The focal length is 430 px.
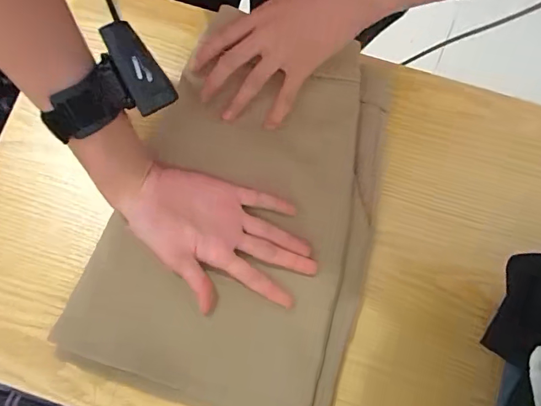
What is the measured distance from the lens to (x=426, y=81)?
43.3cm

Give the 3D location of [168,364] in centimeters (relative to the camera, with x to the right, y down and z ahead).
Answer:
(-8.4, 13.3, 34.0)

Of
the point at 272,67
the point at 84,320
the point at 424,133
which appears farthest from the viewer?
the point at 424,133

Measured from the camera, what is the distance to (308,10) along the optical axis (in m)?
0.361

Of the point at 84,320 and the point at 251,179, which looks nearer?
the point at 84,320

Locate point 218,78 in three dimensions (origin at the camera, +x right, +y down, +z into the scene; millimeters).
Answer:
(-48, -112, 386)

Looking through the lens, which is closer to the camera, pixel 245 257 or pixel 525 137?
pixel 245 257

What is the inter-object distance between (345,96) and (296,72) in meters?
0.055

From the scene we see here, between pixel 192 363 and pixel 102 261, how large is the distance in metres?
0.118

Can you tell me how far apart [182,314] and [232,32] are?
0.822ft

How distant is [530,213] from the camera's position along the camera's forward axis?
424 millimetres

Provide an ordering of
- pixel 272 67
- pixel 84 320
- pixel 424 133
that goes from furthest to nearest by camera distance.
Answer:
pixel 424 133, pixel 272 67, pixel 84 320

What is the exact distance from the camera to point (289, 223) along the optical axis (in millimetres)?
369

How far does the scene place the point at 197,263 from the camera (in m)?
0.351

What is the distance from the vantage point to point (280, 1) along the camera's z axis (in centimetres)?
36.6

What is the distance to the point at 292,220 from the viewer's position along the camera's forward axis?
1.213 feet

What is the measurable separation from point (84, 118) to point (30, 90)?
0.127 feet

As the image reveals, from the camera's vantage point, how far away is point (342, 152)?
15.50 inches

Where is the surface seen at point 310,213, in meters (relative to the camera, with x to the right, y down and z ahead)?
(0.035, 0.010, 0.374)

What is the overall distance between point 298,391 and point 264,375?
0.098 ft

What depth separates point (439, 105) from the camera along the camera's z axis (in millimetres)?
435

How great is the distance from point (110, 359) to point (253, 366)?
0.118 metres

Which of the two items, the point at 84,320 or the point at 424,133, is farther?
the point at 424,133
